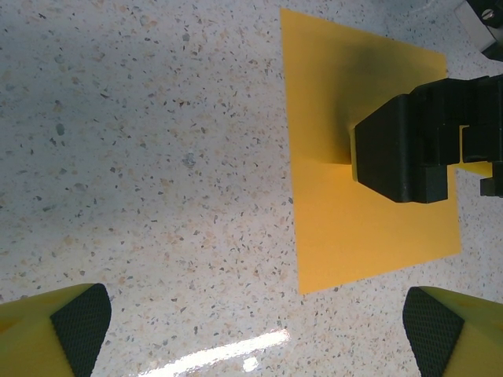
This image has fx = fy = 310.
The horizontal offset in the image from the tool tip to the sheet near <370, 228> is 9 centimeters right.
Measured along the approach axis, the fingertips are short of the sheet near <370, 228> by 13 centimeters.
